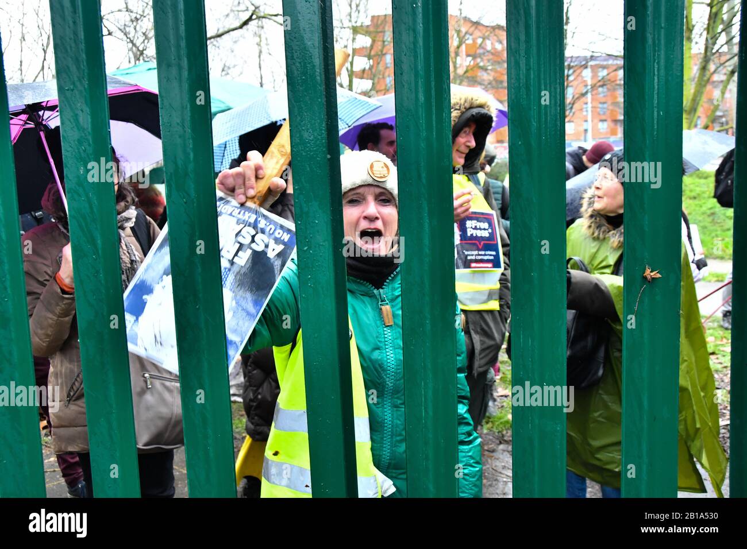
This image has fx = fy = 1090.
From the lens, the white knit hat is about 3.19 m away.
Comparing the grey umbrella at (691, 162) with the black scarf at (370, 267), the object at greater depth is the grey umbrella.
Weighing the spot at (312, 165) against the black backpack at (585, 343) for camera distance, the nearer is the spot at (312, 165).
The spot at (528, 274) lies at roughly 2.31 m from the camera.
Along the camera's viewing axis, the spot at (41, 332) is 3.47 m out.
